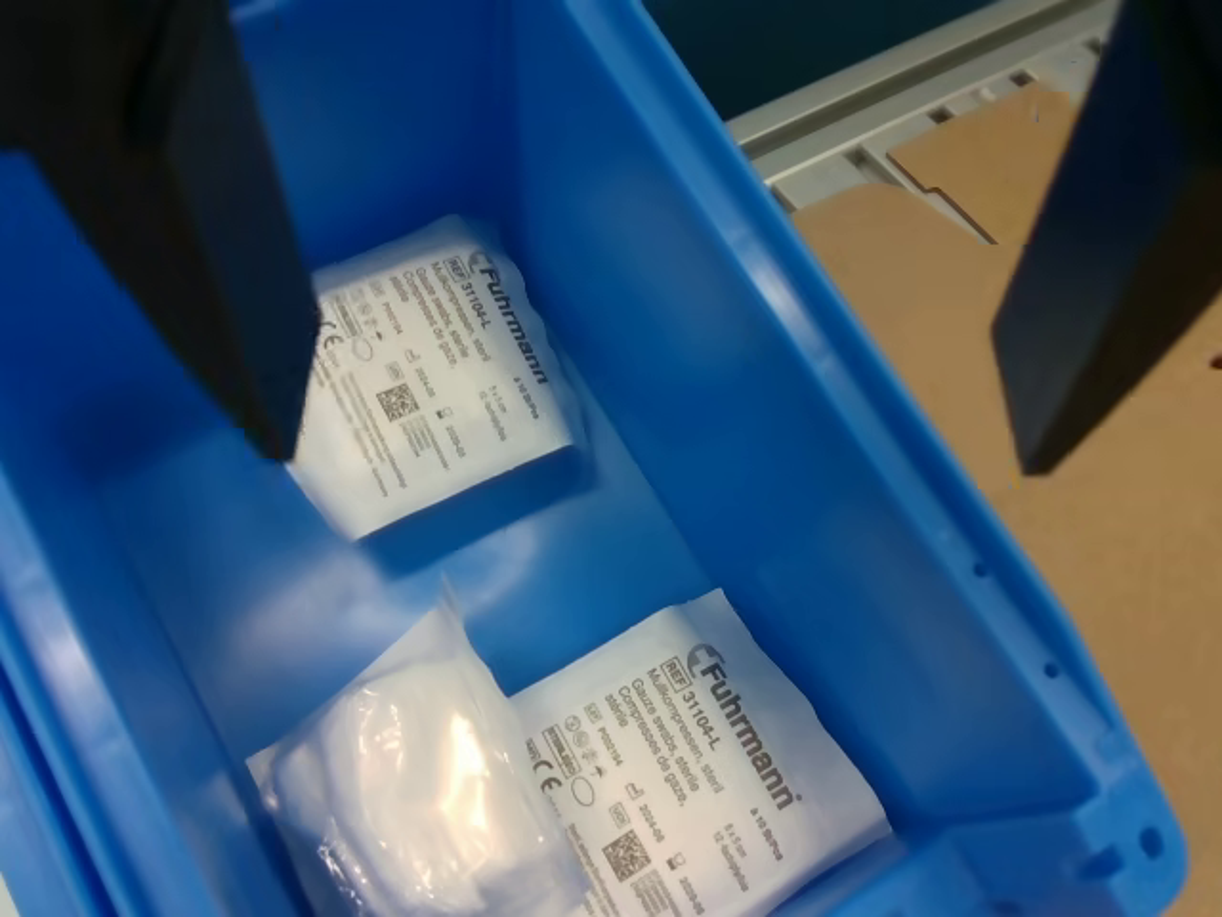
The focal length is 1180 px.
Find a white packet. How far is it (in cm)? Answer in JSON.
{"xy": [701, 791], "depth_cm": 26.8}
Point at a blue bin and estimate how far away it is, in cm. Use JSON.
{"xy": [760, 463], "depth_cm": 25.6}
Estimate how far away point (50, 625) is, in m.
0.181
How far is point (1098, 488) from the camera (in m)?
0.362
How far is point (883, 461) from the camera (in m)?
0.211
